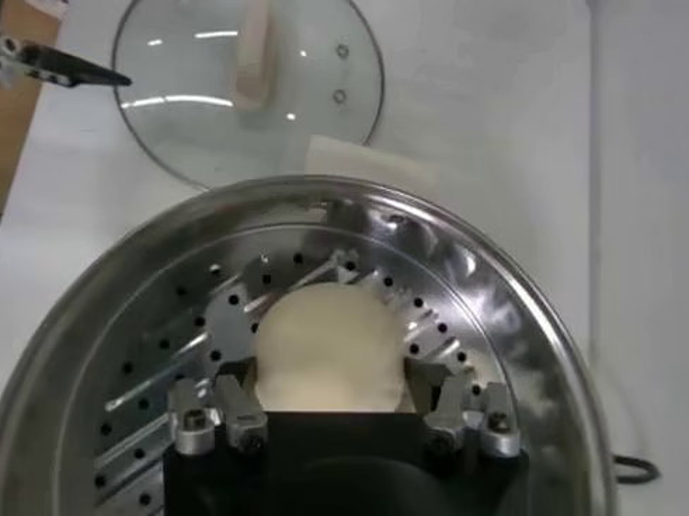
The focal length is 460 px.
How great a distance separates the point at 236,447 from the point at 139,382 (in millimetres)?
152

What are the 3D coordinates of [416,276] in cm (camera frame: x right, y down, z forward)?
(4.5, 1.2, 30.2)

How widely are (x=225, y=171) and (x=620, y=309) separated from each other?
1.399 ft

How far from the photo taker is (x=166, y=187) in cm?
43.7

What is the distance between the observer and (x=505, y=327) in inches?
10.53

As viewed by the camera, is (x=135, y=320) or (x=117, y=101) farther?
(x=117, y=101)

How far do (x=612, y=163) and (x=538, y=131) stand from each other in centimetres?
8.8

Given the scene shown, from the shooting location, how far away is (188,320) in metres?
0.277

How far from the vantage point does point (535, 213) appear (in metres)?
0.504

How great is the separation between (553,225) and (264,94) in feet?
1.087

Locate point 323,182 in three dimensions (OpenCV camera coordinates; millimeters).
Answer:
(-12, -41, 250)

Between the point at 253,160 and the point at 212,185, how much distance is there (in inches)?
1.90

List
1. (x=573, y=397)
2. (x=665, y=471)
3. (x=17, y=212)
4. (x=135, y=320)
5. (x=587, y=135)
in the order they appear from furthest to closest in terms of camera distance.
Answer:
(x=587, y=135), (x=665, y=471), (x=17, y=212), (x=135, y=320), (x=573, y=397)

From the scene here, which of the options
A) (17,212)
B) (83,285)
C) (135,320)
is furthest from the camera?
(17,212)

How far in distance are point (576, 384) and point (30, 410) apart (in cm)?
26.0

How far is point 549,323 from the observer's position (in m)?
0.240

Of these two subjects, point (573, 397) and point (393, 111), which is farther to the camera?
point (393, 111)

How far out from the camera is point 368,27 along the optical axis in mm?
511

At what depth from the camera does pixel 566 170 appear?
52.4 centimetres

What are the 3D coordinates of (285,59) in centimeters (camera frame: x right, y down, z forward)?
(-6.4, -21.2, 48.6)

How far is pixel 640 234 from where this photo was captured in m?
0.517

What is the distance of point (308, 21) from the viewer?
1.637ft
